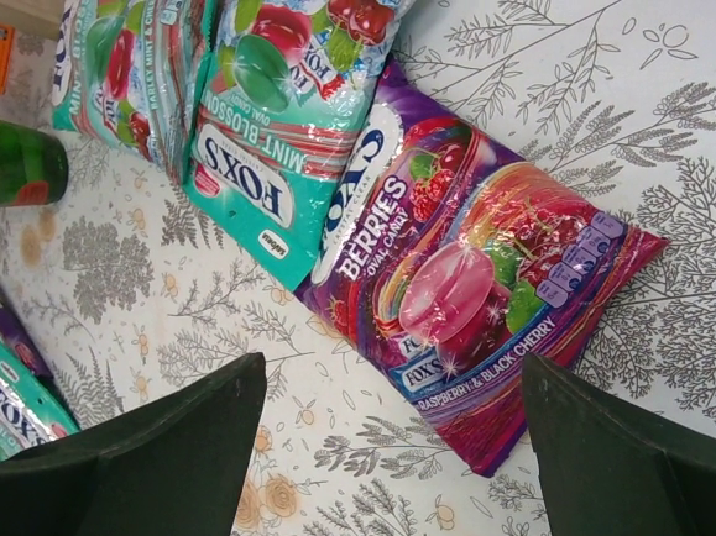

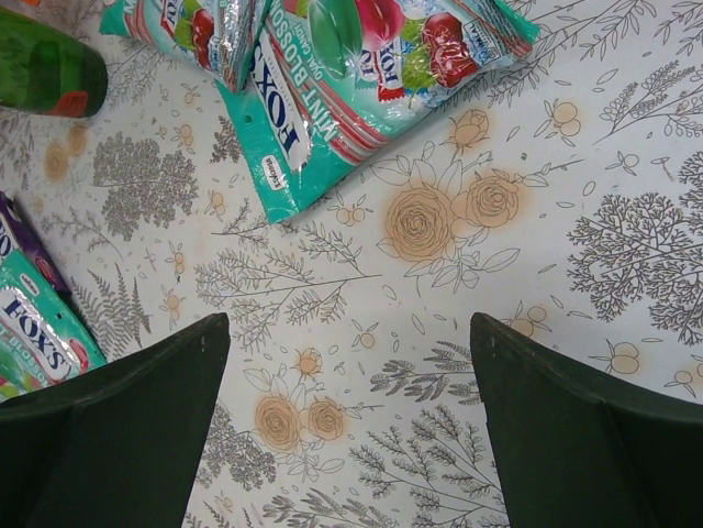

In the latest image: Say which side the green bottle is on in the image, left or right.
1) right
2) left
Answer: 2) left
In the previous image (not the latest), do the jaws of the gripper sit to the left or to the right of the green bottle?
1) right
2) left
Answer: 1) right
